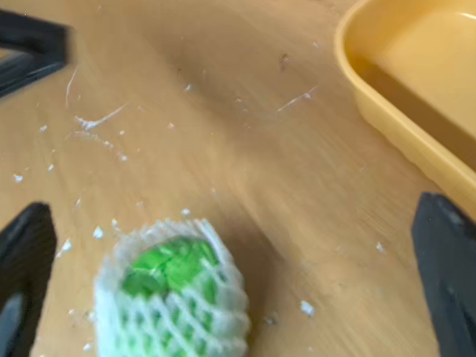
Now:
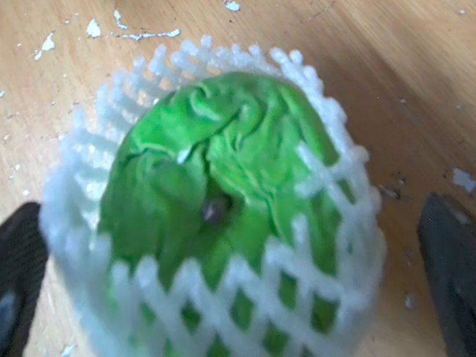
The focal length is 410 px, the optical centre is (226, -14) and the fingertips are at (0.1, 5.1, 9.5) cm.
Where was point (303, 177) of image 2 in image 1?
[203, 271]
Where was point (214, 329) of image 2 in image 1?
[164, 323]
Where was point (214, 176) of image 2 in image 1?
[166, 280]
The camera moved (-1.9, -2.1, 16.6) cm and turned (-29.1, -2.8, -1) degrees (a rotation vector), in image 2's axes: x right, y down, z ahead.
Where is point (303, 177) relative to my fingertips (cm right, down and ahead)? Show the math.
Same point in image 1: (203, 271)
Lens distortion: small, but non-square pixels can throw off triangulation
Depth by eye ≈ 8.8 cm
Right of the camera ≈ 1.6 cm
Down from the camera ≈ 3.8 cm
From the fingertips = (right, down, depth) - fingertips = (1.6, 3.8, 8.8) - (0.1, 5.1, 9.5) = (1.5, -1.3, -0.7) cm
If I closed now, would that point be between the fingertips? maybe
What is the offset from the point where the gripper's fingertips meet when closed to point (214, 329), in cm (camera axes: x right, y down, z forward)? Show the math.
Same point in image 1: (164, 323)
Lens distortion: small, but non-square pixels can throw off triangulation
Depth by eye ≈ 7.6 cm
Right of the camera ≈ -0.2 cm
Down from the camera ≈ 6.0 cm
From the fingertips = (right, down, depth) - fingertips = (-0.2, 6.0, 7.6) - (0.1, 5.1, 9.5) = (-0.3, 0.9, -1.9) cm
If I closed now, would that point be between the fingertips? yes
